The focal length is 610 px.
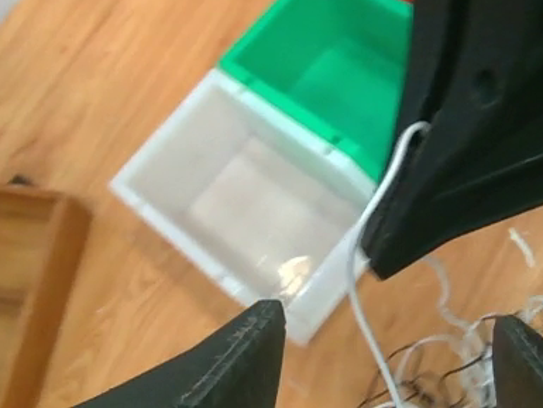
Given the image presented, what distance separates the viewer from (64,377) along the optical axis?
20.46 inches

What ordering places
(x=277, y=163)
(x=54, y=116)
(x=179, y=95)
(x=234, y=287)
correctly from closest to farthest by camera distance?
(x=234, y=287), (x=277, y=163), (x=179, y=95), (x=54, y=116)

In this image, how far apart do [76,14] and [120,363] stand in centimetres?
37.2

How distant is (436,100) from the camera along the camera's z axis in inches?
6.64

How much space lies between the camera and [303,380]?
44.5 centimetres

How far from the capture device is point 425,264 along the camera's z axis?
1.458 feet

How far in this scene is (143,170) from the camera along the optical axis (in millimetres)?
476

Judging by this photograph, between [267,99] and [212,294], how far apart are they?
0.161 m

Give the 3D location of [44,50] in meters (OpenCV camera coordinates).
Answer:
(-0.223, -0.153, 0.678)

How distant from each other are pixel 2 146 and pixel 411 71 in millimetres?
558

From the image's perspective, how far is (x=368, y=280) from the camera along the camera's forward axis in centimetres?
45.7

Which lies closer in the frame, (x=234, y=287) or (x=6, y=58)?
(x=234, y=287)

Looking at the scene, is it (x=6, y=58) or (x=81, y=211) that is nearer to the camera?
(x=81, y=211)

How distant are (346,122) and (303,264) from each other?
0.418 ft

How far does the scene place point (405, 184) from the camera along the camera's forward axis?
0.178 meters

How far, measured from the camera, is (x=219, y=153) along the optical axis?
1.731 ft

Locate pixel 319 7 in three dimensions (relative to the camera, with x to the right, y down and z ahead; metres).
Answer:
(0.042, -0.160, 0.512)

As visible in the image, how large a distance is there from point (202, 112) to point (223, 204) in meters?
0.082

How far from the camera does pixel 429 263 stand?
442 mm

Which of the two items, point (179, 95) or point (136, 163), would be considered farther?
point (179, 95)

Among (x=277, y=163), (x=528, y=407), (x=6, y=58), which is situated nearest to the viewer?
(x=528, y=407)

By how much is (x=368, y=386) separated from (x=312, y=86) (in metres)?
0.261

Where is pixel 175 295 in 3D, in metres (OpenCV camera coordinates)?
(-0.075, 0.075, 0.512)
